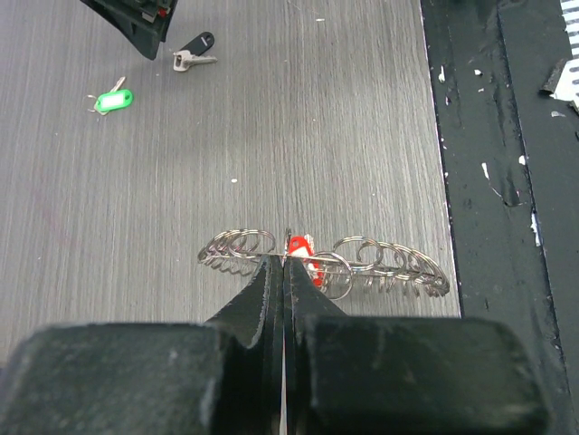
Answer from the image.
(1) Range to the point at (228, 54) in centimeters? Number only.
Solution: 38.1
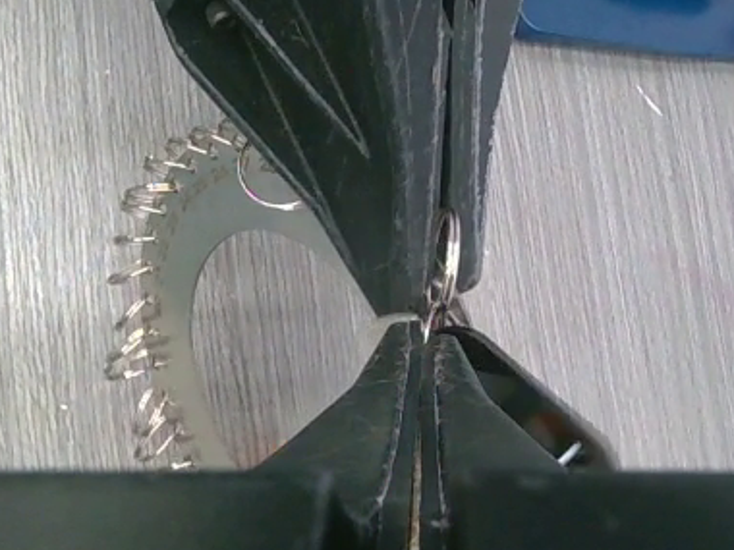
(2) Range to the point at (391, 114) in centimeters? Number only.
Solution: 13.0
